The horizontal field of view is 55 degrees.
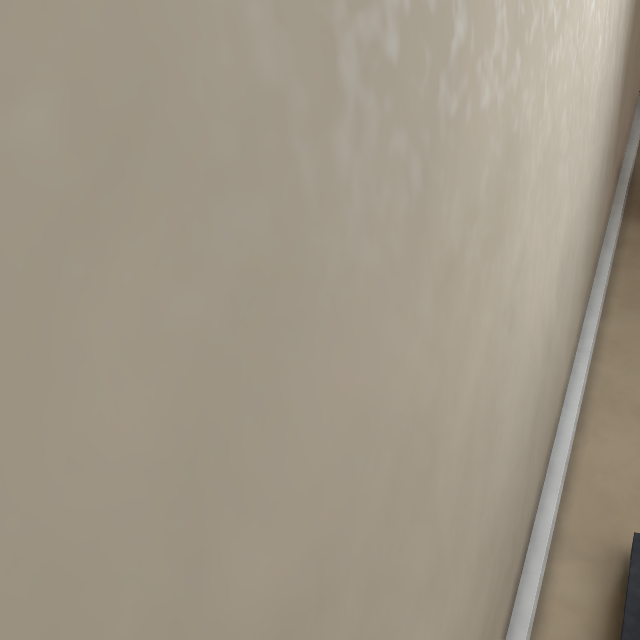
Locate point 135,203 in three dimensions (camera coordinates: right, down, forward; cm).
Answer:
(-9.6, -6.0, 31.7)

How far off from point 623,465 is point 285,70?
2050 mm

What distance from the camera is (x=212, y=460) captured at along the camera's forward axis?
402 millimetres

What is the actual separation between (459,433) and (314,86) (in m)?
0.657

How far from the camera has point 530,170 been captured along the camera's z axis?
1.200 meters

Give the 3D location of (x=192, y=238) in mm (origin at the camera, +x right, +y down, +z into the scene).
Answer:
(-75, -48, 359)

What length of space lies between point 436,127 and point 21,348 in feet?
1.827

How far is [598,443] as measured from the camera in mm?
2143

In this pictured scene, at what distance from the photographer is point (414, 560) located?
83.3 centimetres

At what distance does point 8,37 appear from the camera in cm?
24.7

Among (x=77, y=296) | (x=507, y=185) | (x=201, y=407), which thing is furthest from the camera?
(x=507, y=185)

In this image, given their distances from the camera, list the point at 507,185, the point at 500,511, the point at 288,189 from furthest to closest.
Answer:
the point at 500,511 → the point at 507,185 → the point at 288,189

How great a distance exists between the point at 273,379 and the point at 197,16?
0.245 m

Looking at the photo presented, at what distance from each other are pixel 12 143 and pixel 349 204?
0.318 metres

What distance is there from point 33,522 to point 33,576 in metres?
0.027

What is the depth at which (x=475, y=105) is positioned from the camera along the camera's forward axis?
0.823 m

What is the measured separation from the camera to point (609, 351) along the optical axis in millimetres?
2456

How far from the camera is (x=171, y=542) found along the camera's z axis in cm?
37.6

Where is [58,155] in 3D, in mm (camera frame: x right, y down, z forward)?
(-117, -74, 274)

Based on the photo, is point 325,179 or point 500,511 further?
point 500,511

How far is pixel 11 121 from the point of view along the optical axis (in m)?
0.252

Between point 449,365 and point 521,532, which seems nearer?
point 449,365
